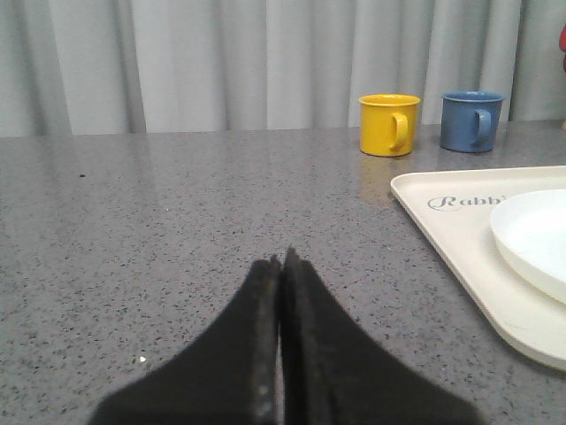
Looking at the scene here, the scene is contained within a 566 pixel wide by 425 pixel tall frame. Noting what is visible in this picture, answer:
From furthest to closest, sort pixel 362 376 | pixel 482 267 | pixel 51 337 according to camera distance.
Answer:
pixel 482 267
pixel 51 337
pixel 362 376

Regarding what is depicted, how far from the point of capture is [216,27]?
66.8 centimetres

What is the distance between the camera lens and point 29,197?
458 millimetres

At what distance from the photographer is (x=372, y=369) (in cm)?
6.9

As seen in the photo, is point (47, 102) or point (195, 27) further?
point (47, 102)

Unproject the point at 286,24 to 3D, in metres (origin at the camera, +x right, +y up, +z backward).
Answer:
(0.004, 0.257, -0.666)

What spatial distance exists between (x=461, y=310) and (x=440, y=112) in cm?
53.4

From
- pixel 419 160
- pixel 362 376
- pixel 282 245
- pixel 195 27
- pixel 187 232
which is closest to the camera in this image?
pixel 362 376

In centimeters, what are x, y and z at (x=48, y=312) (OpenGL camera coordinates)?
(-14.5, -7.3, -26.9)

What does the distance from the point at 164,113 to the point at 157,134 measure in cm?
3.6

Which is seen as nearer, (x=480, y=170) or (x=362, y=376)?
(x=362, y=376)

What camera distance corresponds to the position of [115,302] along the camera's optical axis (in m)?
0.276

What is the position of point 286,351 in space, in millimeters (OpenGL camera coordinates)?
(1, -36, -99)

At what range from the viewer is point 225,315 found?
0.088m

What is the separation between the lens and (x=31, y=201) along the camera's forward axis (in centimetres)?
44.6

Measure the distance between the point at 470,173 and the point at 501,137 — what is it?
0.729 ft

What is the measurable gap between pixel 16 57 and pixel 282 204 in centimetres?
52.6

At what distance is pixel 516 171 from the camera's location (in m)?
0.449

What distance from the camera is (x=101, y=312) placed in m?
0.268

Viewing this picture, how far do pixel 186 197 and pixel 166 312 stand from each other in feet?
0.622

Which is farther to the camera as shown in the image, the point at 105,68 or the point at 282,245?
the point at 105,68

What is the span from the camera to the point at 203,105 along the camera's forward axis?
701 mm

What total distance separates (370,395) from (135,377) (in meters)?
0.187
